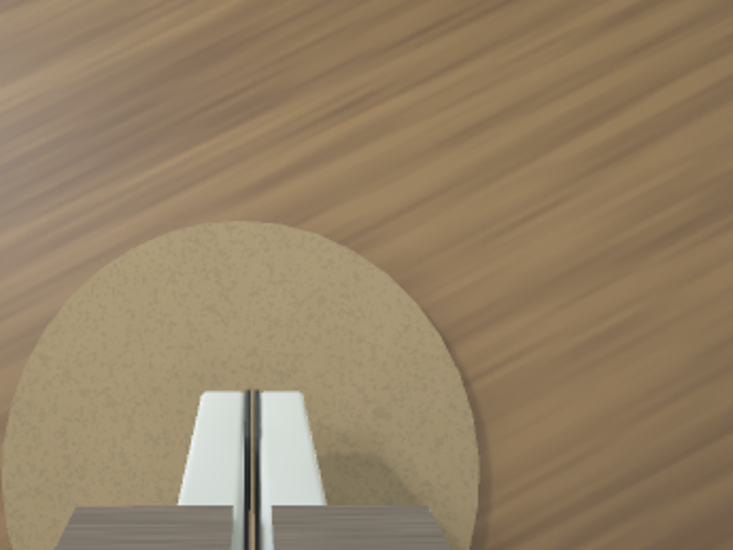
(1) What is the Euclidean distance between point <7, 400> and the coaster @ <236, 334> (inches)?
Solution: 2.2 inches
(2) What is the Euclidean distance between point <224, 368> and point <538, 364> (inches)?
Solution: 2.8 inches
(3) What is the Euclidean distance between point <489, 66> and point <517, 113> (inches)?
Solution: 0.6 inches
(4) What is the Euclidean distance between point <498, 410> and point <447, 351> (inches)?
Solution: 0.7 inches
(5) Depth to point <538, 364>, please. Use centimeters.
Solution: 15.2 centimeters
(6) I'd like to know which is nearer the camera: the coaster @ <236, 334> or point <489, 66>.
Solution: The coaster @ <236, 334>
